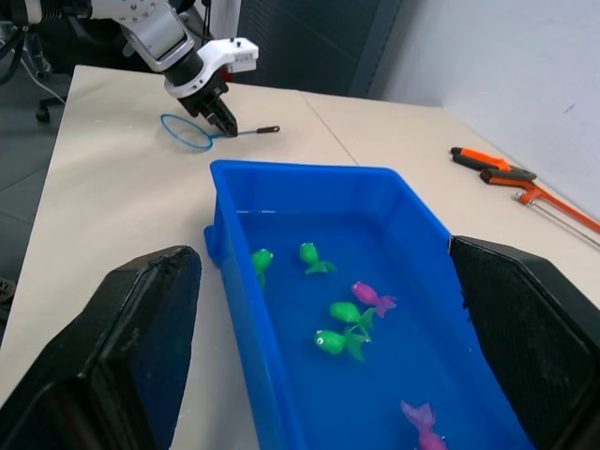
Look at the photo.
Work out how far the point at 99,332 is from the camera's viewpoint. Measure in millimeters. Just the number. 58
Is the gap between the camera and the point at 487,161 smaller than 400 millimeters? No.
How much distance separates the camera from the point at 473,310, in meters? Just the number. 0.088
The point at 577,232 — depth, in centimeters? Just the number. 58.7
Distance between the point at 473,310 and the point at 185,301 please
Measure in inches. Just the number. 2.7
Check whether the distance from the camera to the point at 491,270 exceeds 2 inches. Yes.
